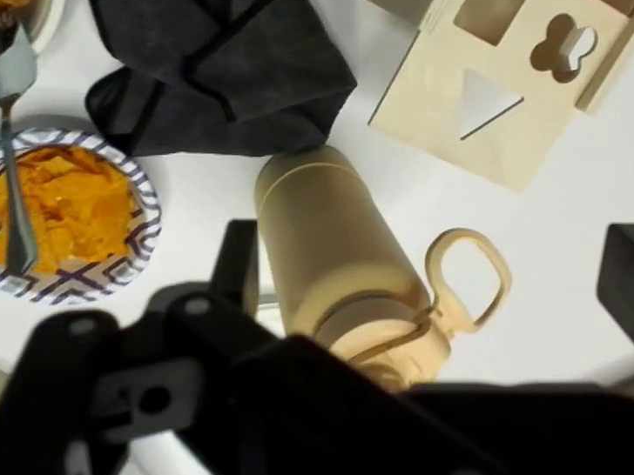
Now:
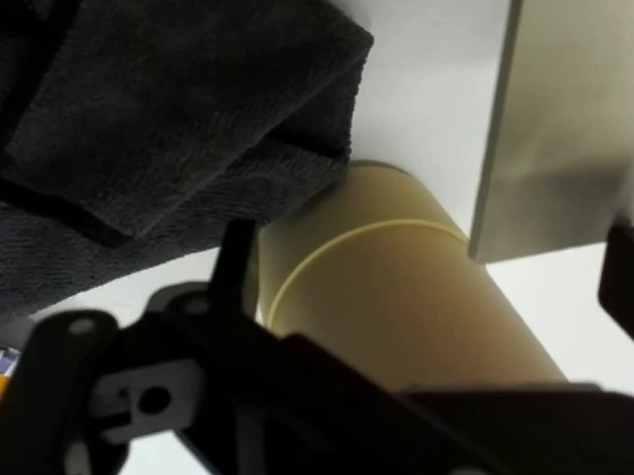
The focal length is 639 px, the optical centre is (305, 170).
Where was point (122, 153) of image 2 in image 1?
[243, 84]
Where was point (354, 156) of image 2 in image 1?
[329, 137]
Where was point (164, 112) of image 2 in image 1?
[264, 76]
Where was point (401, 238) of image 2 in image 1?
[343, 173]
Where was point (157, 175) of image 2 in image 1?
[256, 97]
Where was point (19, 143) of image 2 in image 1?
[203, 65]
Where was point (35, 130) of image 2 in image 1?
[211, 63]
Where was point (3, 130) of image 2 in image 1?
[199, 58]
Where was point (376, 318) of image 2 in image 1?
[325, 190]
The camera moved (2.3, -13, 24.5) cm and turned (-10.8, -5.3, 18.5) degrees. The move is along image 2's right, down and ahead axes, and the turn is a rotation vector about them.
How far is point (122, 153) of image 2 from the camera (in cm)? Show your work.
Match in image 1: (243, 84)
Lens distortion: small
Corrected for the turn = (243, 84) rotated by (10.8, 5.3, -18.5) degrees = (255, -24)
Parallax in y = -24 - 153 = -177 px
Pixels from centre = -24 - 170 = -194 px
Depth = (focal length * move down - pixels from centre * move ahead) / parallax = (639 * (-13) - (-194) * 24.5) / (-177) = (-8307 - (-4753)) / (-177) = -3554 / (-177) = 20.1 cm
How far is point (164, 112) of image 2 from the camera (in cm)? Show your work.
Match in image 1: (264, 76)
Lens distortion: small
Corrected for the turn = (264, 76) rotated by (10.8, 5.3, -18.5) degrees = (273, -40)
Parallax in y = -40 - 112 = -152 px
Pixels from centre = -40 - 170 = -210 px
Depth = (focal length * move down - pixels from centre * move ahead) / parallax = (639 * (-13) - (-210) * 24.5) / (-152) = (-8307 - (-5145)) / (-152) = -3162 / (-152) = 20.8 cm
